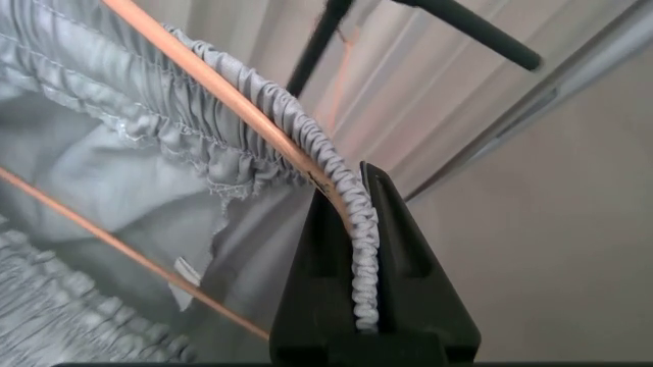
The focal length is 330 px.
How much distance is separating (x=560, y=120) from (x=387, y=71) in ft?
1.95

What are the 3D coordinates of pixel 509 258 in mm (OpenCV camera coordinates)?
(635, 255, 1110)

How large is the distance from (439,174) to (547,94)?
0.55 m

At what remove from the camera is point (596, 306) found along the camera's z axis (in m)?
0.89

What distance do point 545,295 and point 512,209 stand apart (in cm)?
29.0

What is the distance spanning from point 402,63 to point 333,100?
0.28 m

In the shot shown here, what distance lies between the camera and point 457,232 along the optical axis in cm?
129.2

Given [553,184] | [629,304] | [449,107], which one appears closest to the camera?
[629,304]

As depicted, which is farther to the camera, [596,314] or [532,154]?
[532,154]

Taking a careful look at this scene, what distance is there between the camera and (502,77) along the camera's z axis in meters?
1.20

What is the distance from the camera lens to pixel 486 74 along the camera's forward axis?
119.1cm

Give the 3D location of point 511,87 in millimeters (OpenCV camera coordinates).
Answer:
(709, -362, 1225)

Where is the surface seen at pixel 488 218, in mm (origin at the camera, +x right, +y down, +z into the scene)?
(608, 129, 1204)

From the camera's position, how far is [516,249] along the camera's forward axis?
3.592 ft

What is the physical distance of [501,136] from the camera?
1266 mm

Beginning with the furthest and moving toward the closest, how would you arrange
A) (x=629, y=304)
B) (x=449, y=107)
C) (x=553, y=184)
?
1. (x=449, y=107)
2. (x=553, y=184)
3. (x=629, y=304)

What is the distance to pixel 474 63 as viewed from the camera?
1.15 metres

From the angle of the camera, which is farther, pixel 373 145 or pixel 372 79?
pixel 373 145

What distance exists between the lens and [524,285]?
1049mm

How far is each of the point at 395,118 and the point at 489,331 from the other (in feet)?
2.76

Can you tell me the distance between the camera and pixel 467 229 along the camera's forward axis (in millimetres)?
1262

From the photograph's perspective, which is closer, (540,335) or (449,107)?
(540,335)

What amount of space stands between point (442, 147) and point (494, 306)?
27.39 inches
